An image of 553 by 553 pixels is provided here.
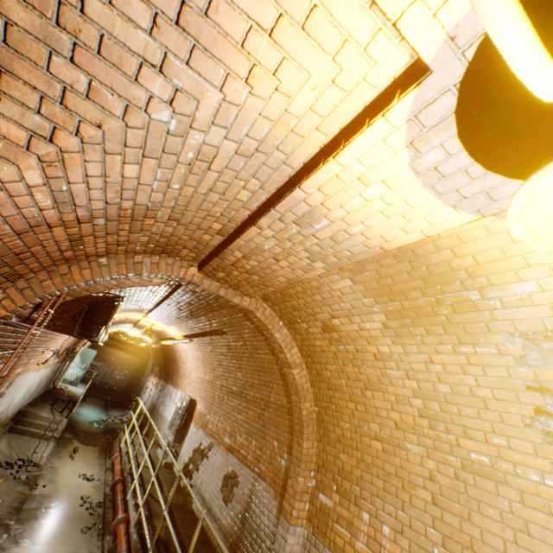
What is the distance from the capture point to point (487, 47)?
0.88 meters

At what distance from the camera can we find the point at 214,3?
40.1 inches

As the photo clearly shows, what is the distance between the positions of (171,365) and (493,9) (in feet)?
49.8

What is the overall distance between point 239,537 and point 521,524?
4312mm

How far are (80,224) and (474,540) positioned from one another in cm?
402

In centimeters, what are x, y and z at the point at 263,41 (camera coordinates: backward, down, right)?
(-108, -92, -5)

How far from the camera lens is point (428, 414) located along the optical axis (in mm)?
2629

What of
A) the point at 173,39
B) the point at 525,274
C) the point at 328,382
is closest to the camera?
the point at 173,39

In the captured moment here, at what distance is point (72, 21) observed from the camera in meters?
1.08

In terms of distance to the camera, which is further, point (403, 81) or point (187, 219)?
point (187, 219)

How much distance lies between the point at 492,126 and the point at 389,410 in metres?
2.83

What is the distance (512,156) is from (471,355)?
5.34 feet

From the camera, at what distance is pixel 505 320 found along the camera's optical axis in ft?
6.24

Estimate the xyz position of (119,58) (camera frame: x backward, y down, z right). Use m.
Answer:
(-1.15, -0.91, -0.65)

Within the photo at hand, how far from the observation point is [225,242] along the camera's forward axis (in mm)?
2859

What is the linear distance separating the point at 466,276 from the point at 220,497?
6189 mm

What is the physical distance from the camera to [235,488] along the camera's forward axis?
5.17 meters

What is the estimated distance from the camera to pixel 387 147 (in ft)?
4.20

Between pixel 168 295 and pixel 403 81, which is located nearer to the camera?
pixel 403 81

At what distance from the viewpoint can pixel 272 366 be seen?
199 inches

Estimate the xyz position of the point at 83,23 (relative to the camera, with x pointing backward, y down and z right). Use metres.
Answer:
(-1.08, -0.99, -0.76)

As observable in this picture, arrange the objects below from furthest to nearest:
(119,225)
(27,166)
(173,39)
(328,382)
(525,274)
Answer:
1. (328,382)
2. (119,225)
3. (525,274)
4. (27,166)
5. (173,39)

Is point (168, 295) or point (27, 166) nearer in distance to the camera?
point (27, 166)
